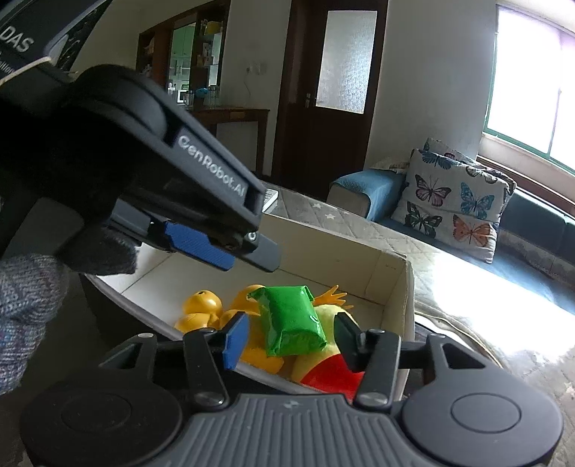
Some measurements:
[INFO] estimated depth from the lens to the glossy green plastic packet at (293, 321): 0.173 m
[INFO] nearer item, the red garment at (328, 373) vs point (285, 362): the red garment at (328, 373)
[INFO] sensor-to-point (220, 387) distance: 0.060 m
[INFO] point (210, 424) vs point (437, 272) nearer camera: point (210, 424)
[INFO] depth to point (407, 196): 1.414 m
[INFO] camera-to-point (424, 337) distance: 0.265 m
